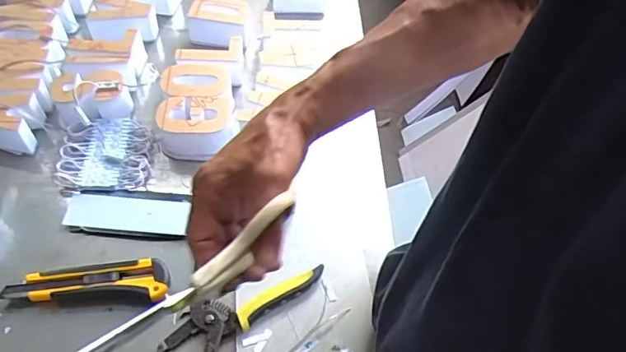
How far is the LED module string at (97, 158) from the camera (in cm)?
59.7
